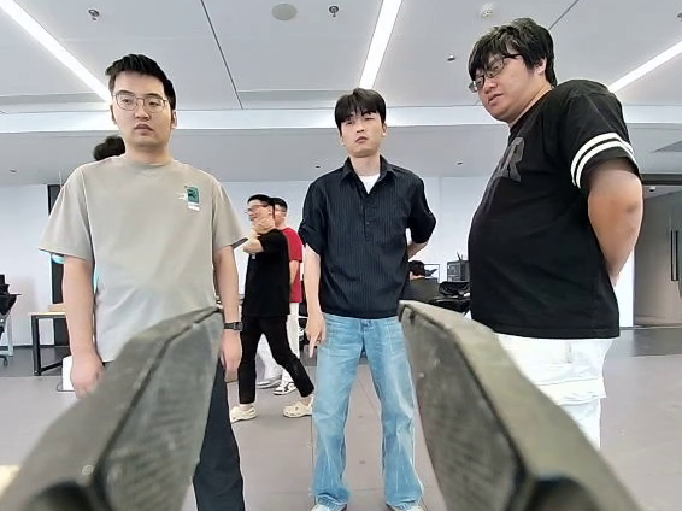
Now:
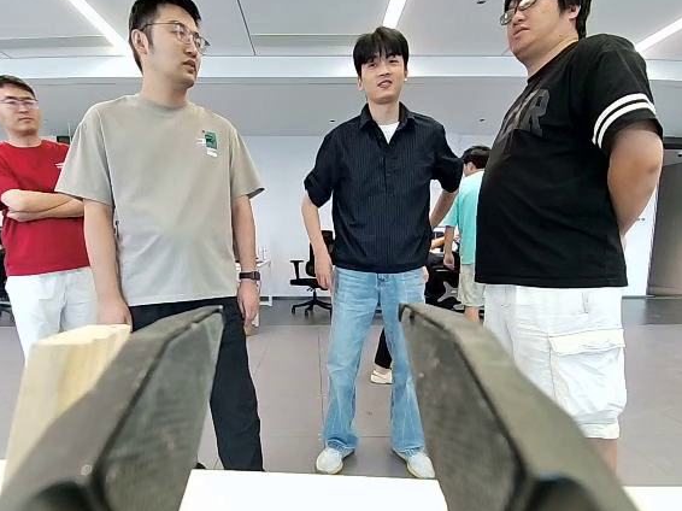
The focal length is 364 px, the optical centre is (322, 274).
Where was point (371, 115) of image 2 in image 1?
[353, 166]
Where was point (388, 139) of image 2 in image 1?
[368, 189]
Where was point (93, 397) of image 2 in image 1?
on the gripper
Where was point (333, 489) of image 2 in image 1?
out of view
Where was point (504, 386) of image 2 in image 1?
on the gripper
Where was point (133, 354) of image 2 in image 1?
on the gripper
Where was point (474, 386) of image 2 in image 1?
on the gripper
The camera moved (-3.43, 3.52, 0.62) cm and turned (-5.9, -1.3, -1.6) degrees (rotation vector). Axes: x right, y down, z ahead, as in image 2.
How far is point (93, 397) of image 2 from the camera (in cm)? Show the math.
In image 1: it moves with the camera, so can't triangulate
Depth by eye ≈ 6.2 cm
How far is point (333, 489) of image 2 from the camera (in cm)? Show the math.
In image 1: out of view, so can't triangulate
Depth by eye ≈ 38.3 cm
